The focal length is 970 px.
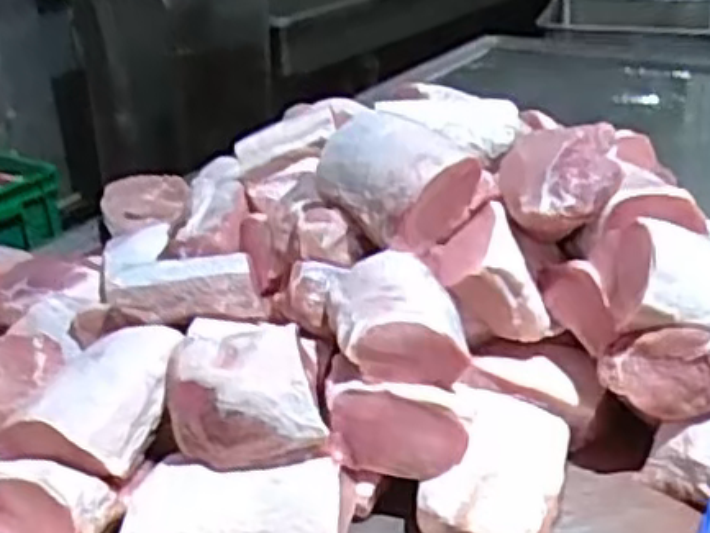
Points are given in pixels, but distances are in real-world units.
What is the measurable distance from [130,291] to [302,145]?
0.416 m

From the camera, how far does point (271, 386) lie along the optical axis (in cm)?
83.6

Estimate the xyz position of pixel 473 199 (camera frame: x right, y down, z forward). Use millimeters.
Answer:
(119, -67, 975)

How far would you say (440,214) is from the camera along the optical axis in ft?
3.144

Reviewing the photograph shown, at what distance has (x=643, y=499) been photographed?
34.47 inches

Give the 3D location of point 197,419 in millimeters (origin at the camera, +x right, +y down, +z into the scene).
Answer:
(-137, 133, 847)

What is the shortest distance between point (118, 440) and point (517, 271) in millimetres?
405

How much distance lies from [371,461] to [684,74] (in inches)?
63.78

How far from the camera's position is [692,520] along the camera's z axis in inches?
33.09

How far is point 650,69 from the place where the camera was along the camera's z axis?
83.35 inches

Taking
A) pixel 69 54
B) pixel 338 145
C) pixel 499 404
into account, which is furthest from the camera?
pixel 69 54

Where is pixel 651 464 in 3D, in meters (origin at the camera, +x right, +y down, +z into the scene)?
(0.277, 0.185, 0.886)

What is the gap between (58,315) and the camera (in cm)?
109.0

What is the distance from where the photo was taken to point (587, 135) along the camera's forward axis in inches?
39.72

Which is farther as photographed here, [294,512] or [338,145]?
[338,145]

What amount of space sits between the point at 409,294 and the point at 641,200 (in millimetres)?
249

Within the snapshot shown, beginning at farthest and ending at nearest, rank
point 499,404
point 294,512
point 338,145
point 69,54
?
point 69,54, point 338,145, point 499,404, point 294,512

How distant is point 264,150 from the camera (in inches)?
52.86

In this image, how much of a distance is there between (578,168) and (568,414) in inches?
9.53

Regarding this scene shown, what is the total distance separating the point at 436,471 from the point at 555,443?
0.435 feet

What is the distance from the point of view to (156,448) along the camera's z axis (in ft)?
3.002

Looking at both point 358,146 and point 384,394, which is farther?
point 358,146

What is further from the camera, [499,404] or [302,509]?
[499,404]
